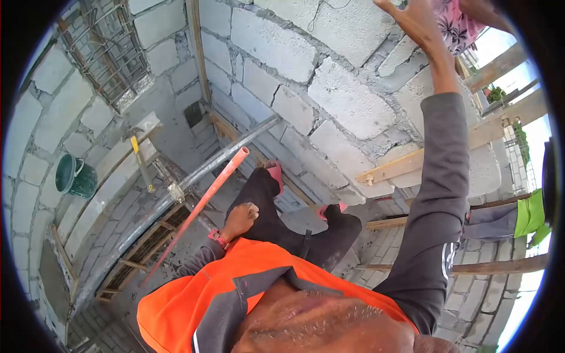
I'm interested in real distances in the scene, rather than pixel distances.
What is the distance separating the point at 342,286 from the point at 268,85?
0.728m

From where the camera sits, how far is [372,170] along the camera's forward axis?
0.618 meters

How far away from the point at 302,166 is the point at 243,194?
16.12 inches

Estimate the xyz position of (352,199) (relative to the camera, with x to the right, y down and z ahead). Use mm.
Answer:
(384, 88, 913)

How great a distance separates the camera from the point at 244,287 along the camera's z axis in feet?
0.586

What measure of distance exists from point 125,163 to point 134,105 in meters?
0.369

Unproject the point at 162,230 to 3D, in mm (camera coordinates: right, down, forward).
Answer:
(-1524, 617, 1934)

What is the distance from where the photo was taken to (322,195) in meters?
1.168

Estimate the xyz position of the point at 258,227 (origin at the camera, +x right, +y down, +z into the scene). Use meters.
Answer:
(-0.083, 0.170, 0.674)

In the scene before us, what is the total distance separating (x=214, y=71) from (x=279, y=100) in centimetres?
51.0

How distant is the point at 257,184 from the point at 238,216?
27.4 cm

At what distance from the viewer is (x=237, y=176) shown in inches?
97.25

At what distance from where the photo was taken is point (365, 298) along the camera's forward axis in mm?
193

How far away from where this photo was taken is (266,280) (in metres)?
0.213

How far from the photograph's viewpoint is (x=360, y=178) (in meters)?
0.683

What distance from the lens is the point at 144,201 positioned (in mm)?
1579

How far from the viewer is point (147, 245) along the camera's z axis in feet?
5.953
